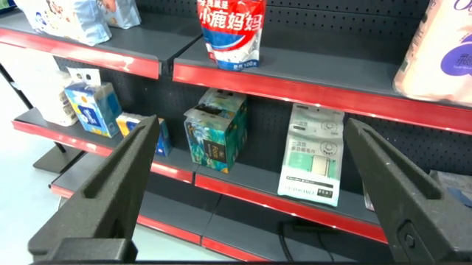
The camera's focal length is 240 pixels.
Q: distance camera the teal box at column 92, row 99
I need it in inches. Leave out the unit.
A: 30.3
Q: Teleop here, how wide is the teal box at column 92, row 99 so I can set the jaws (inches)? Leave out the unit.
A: 5.9
